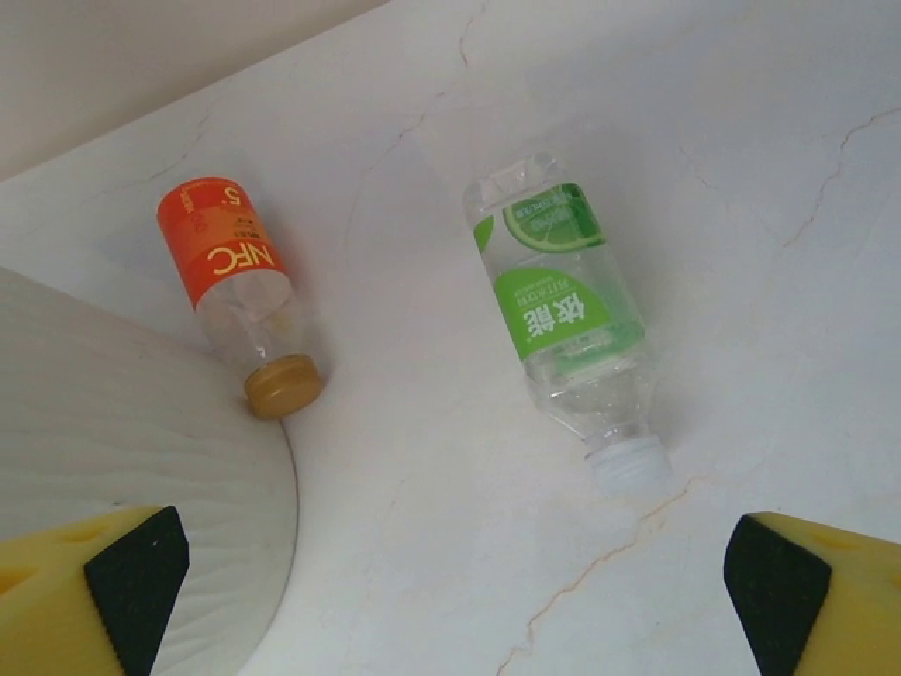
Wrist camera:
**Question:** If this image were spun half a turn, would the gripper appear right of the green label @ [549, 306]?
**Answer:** yes

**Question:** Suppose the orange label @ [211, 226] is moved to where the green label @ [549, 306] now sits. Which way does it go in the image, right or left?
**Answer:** right

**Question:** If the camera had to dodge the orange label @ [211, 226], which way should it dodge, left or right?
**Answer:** right

